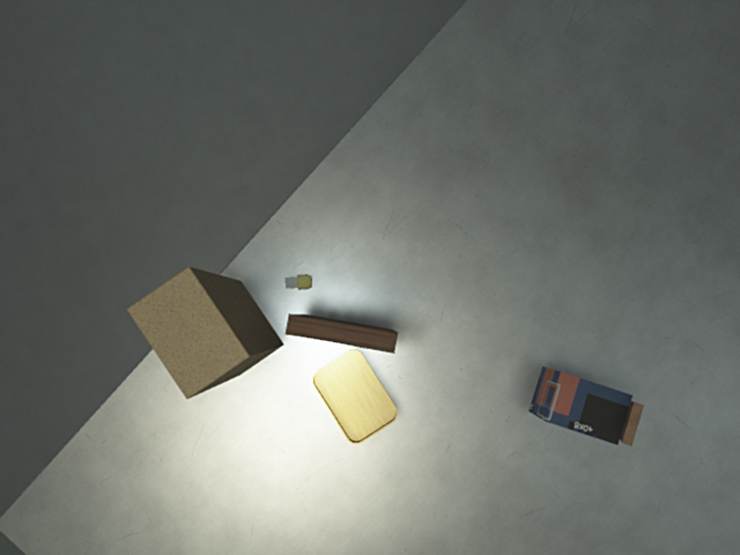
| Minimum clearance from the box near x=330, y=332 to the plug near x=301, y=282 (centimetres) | 3 cm |
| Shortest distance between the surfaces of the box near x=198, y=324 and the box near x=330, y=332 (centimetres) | 3 cm |
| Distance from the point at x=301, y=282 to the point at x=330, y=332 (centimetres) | 18 cm |
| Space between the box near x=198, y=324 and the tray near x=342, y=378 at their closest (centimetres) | 5 cm |
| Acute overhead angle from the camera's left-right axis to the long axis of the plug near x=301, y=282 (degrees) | 4° |
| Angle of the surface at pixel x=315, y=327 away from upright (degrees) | 90° |
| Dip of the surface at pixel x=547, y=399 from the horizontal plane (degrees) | 89° |
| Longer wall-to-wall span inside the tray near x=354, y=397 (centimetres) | 10 cm |
